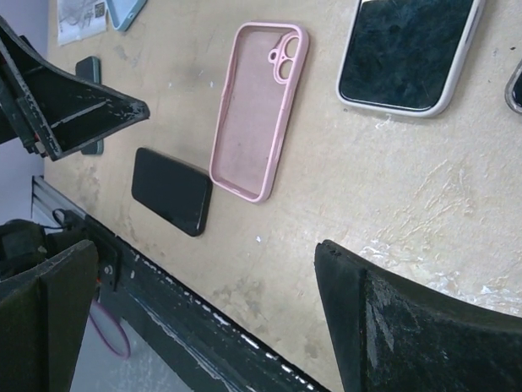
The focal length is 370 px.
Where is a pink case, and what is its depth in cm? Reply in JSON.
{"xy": [257, 97], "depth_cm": 33.5}
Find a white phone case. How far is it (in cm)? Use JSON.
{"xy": [455, 62], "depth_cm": 21.1}
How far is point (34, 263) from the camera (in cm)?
50.7
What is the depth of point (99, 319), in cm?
61.1
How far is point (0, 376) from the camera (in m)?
0.080
